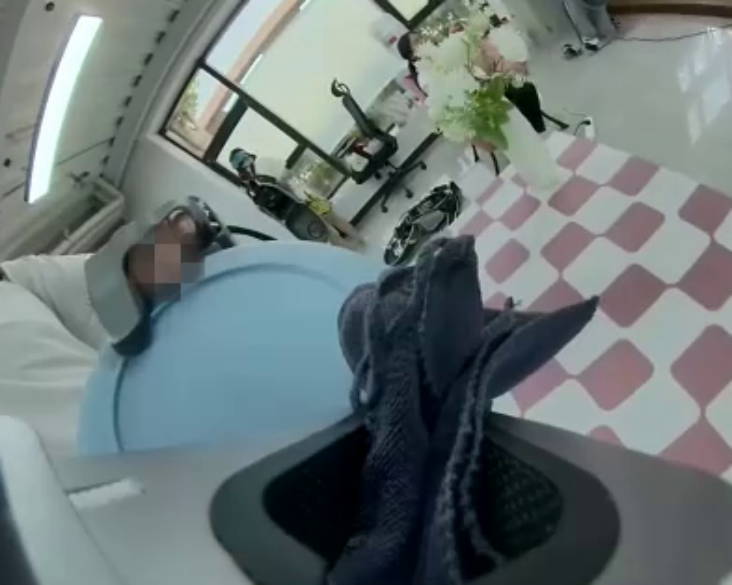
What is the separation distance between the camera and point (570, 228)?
38.8 cm

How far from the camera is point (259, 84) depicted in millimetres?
2726

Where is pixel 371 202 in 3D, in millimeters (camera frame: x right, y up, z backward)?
(48, 1059, -3211)

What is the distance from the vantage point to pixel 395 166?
304.3 cm

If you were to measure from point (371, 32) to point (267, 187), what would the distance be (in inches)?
72.36

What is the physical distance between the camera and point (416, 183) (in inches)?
108.93

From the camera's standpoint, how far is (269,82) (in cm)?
272.1

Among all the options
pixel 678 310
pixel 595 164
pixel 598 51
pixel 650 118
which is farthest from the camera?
pixel 598 51

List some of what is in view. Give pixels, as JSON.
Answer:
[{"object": "dark cloth", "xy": [423, 420]}, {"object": "red-and-white checked table", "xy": [706, 308]}, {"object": "plate", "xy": [233, 354]}]

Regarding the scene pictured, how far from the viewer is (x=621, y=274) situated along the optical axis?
0.963ft

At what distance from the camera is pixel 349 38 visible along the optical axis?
96.46 inches

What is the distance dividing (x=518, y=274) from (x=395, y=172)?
2.789 m

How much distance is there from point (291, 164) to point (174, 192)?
4.913 feet

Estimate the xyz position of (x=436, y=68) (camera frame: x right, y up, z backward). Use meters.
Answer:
(0.091, 0.327, -0.328)

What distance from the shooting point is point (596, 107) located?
4.072 feet

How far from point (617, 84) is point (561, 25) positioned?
1.323 meters

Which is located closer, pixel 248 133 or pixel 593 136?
pixel 593 136

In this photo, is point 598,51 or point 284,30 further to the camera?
point 284,30
